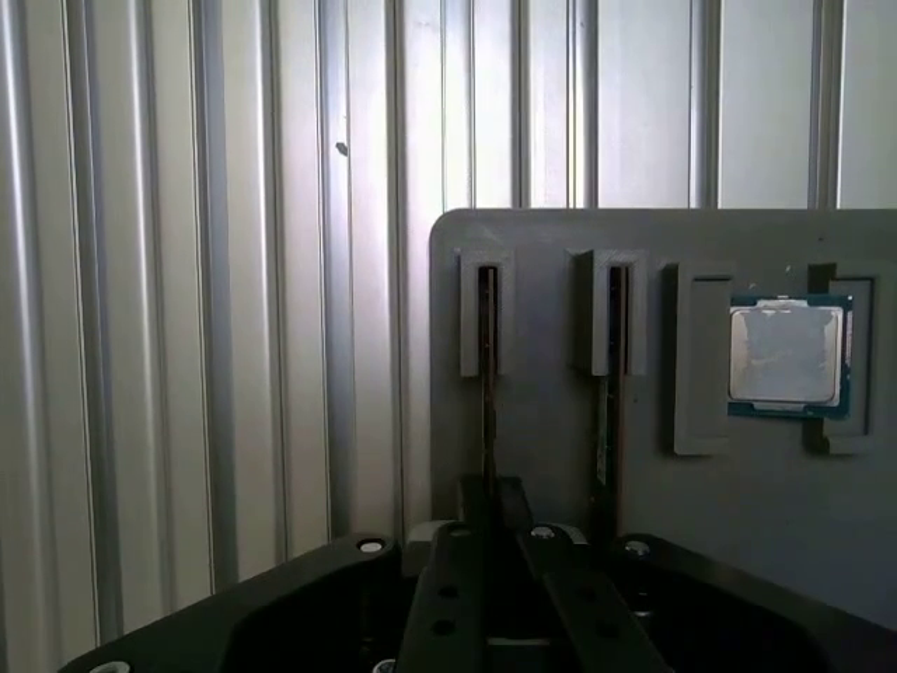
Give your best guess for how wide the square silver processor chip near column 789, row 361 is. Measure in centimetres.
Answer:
3.3
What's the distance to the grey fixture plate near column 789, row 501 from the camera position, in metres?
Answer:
0.176
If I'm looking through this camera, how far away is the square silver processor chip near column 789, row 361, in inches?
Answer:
6.5
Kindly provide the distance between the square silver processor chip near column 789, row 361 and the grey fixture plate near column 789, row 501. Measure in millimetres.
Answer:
47
